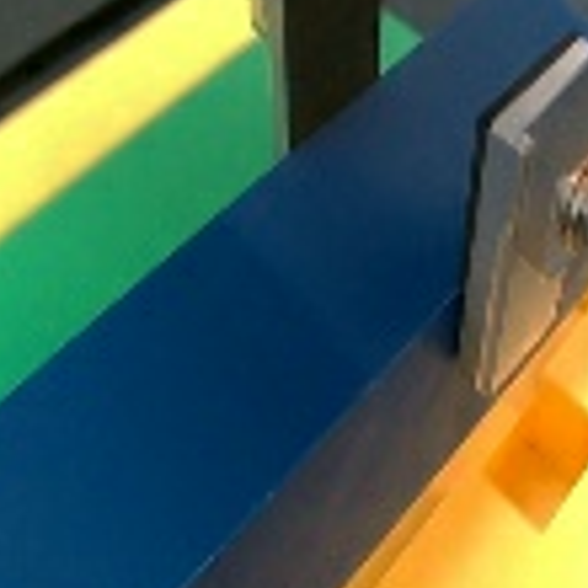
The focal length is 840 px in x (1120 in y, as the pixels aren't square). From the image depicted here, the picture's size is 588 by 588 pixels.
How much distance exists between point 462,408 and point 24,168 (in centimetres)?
17.3

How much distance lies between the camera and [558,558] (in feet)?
0.653

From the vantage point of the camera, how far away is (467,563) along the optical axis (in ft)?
0.653

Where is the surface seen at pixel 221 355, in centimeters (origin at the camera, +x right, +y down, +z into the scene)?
(-1.0, 0.7, 12.2)

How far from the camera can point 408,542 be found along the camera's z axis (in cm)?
20.8

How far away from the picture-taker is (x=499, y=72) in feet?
0.516

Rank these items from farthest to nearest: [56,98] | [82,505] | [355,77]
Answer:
1. [56,98]
2. [355,77]
3. [82,505]

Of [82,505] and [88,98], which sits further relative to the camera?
[88,98]

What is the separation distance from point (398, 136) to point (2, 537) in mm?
82

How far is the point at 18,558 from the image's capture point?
104mm

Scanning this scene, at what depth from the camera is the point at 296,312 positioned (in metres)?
0.127

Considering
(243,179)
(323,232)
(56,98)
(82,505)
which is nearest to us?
(82,505)

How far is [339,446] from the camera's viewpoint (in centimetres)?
11.9

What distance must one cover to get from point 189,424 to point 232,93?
0.143m

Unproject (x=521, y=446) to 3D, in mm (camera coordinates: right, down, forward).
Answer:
(69, 34, 246)

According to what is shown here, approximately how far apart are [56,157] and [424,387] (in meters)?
0.177

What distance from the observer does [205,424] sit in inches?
4.56

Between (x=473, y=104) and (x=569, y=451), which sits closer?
(x=473, y=104)

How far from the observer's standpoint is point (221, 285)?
0.425 feet

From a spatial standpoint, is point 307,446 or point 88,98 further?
point 88,98

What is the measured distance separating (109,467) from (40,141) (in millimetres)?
184

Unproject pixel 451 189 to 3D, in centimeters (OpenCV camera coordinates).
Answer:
(2.7, -1.3, 14.1)

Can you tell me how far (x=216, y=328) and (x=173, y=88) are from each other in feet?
0.587
